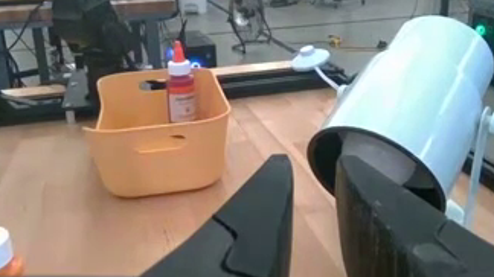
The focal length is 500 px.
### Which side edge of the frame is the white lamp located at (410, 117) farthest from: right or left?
left

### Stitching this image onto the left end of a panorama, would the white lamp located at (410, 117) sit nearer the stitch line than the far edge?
yes

